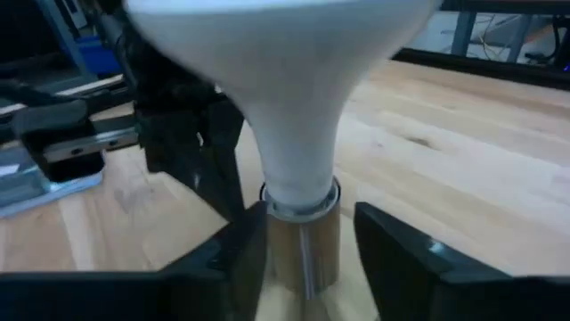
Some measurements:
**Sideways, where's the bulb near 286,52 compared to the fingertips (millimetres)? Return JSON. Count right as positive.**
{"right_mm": -11}

